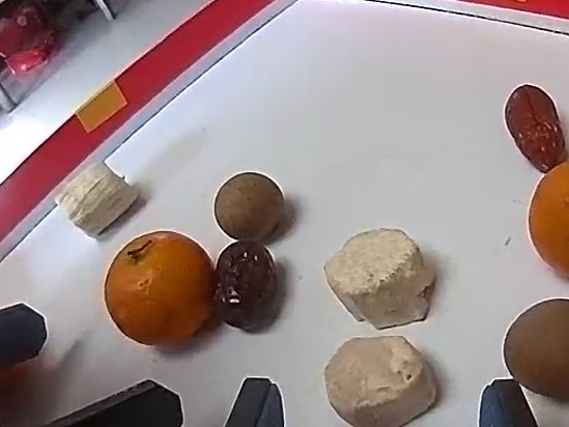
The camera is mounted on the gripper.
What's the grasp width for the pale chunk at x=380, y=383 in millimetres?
25 mm
